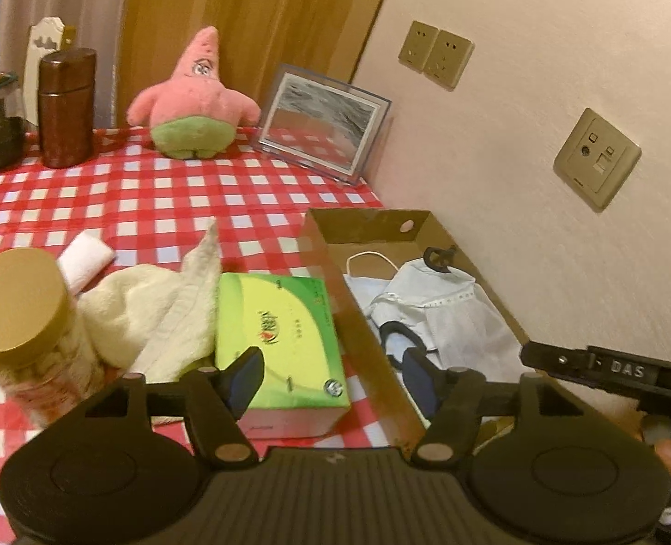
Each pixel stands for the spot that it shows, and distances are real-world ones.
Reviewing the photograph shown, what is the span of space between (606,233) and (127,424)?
41.4 centimetres

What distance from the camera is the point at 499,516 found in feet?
0.130

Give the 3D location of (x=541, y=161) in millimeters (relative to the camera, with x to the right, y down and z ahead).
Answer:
(252, -135, 352)

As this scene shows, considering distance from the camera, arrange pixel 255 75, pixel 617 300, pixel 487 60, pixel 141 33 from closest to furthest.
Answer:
pixel 617 300, pixel 487 60, pixel 141 33, pixel 255 75

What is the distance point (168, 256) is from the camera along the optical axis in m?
0.391

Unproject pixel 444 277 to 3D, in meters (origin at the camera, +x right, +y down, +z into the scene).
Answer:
(0.156, 0.008, 0.480)

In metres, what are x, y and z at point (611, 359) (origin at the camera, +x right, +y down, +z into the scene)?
(0.168, 0.053, 0.155)

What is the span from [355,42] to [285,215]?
0.449 metres

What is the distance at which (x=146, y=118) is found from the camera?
0.481 metres

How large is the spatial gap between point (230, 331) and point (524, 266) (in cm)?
35.3

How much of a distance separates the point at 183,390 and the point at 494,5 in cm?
57.3

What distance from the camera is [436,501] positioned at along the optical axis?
0.149ft

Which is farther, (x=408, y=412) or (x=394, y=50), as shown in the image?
(x=394, y=50)

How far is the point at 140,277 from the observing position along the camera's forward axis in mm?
323

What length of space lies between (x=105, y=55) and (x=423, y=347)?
59.86 inches

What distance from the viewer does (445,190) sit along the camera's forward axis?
1.660 ft

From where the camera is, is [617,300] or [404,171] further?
[404,171]

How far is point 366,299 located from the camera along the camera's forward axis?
1.413ft

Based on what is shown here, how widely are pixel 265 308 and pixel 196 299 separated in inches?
2.59

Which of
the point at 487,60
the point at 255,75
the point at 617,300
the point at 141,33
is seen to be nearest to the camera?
the point at 617,300

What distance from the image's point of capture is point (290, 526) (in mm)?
41

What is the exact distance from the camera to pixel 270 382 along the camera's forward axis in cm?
23.3

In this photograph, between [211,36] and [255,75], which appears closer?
[211,36]
